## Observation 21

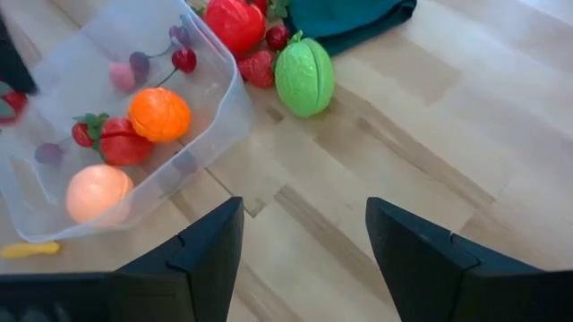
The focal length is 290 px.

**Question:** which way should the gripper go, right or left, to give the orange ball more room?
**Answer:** right

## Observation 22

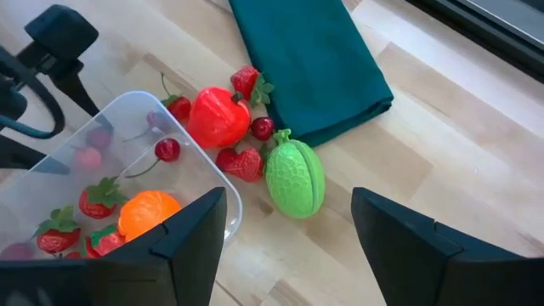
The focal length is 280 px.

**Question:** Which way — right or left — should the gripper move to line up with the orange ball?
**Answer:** left

